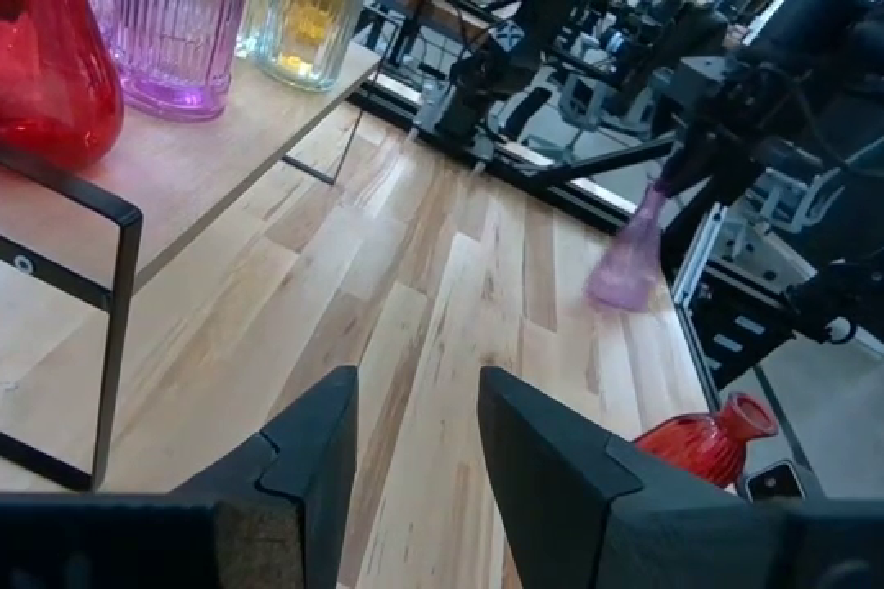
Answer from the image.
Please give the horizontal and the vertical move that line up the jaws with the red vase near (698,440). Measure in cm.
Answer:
Right 23.0 centimetres, down 17.9 centimetres
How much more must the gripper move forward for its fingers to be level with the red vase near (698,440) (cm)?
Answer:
About 23.9 centimetres
